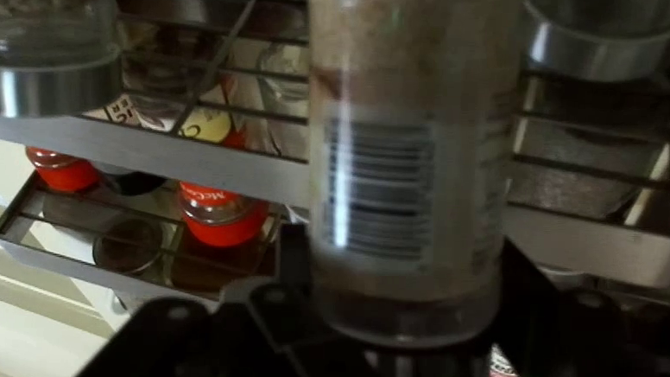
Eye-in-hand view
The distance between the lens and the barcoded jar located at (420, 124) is 0.116 meters.
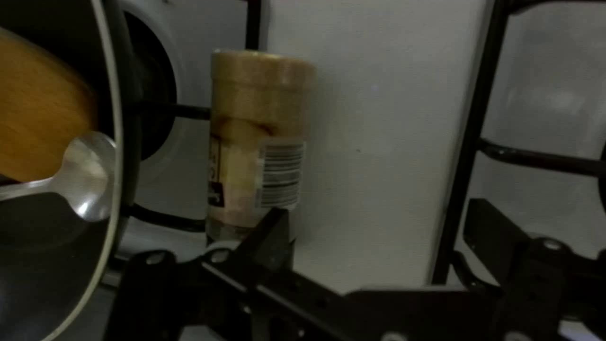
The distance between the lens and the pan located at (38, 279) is 0.188 meters.
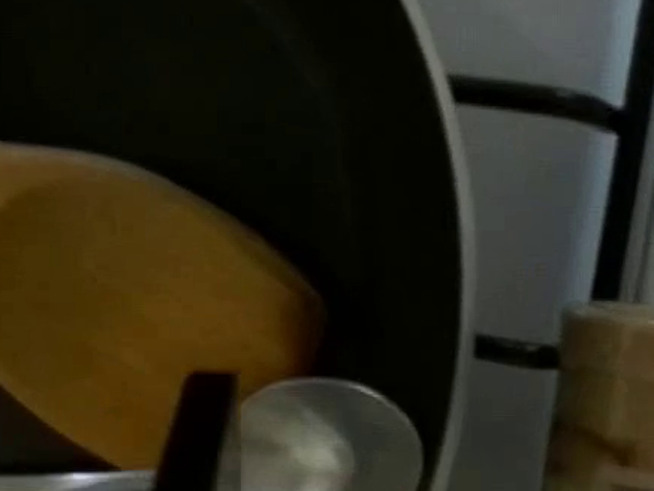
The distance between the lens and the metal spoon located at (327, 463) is 0.242 meters.
